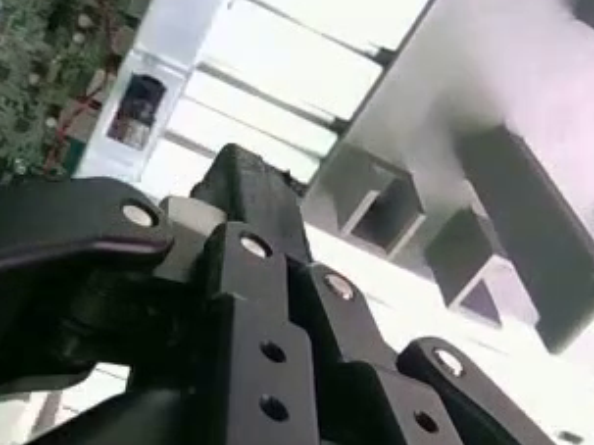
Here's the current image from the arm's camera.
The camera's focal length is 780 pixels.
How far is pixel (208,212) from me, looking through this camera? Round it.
Pixel (208,212) sits about 14 cm away.
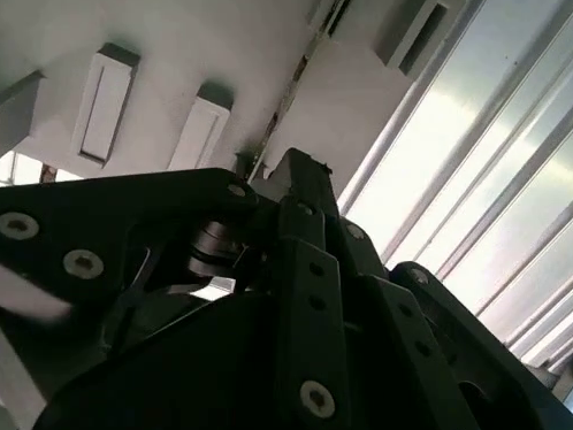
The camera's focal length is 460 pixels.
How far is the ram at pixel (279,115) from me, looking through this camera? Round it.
The ram at pixel (279,115) sits about 22 cm away.
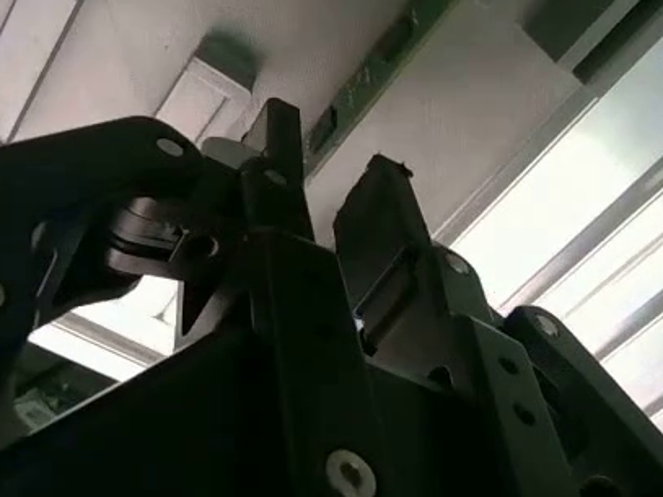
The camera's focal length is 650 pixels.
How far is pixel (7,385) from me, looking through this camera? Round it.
Pixel (7,385) sits about 7 cm away.
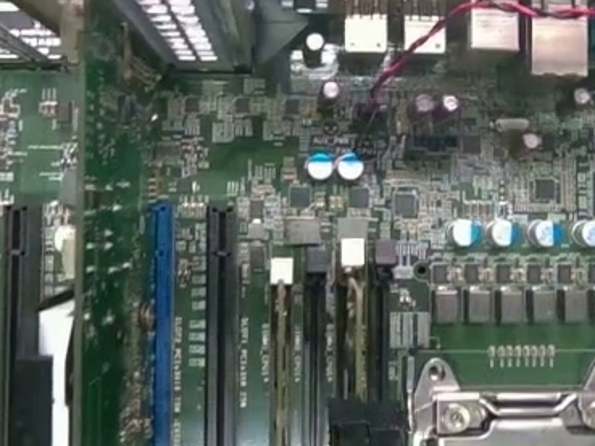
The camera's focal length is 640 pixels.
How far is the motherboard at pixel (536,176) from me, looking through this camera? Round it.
The motherboard at pixel (536,176) sits about 21 cm away.
